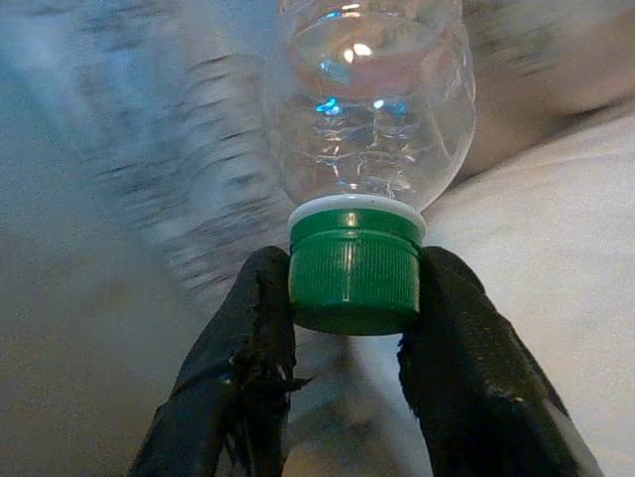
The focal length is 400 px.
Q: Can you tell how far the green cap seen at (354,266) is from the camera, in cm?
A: About 7.5 cm from the camera.
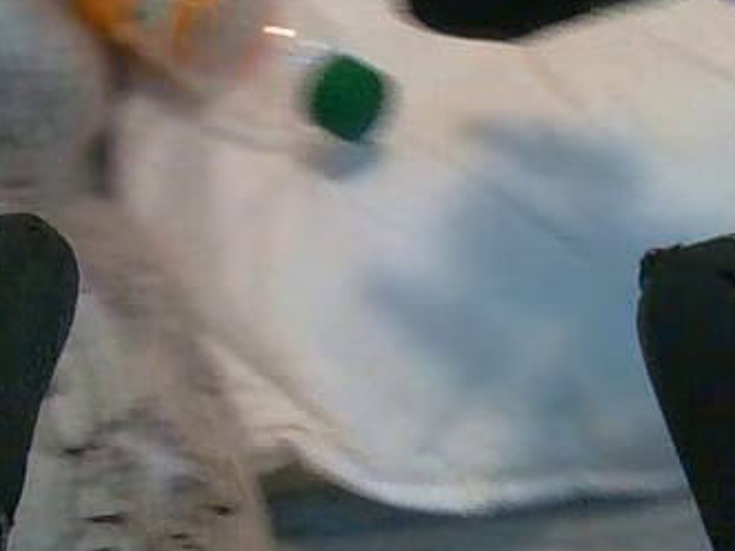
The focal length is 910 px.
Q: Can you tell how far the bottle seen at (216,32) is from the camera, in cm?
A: About 35.3 cm from the camera.
